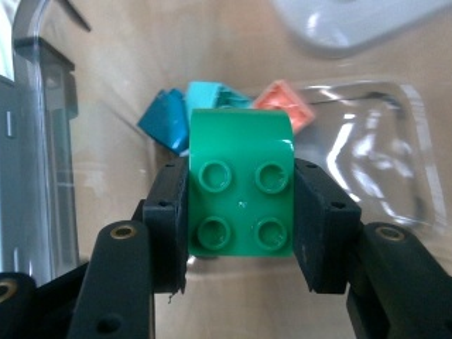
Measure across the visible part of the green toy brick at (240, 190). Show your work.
Actual size: about 5.3 cm
Edge pixels: (239, 254), (242, 108)
Apparent size = sqrt((242 - 239)^2 + (254 - 108)^2) = 146 px
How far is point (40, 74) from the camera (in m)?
0.109
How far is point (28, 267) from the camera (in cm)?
11.1
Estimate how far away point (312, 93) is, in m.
0.228
